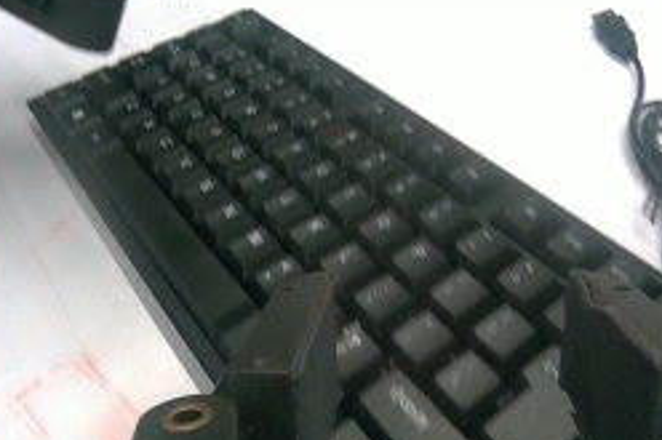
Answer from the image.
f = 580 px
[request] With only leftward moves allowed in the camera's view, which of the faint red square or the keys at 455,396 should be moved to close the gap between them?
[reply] The keys
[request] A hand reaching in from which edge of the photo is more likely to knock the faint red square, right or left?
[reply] Left
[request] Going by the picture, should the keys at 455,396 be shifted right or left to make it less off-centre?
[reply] Left
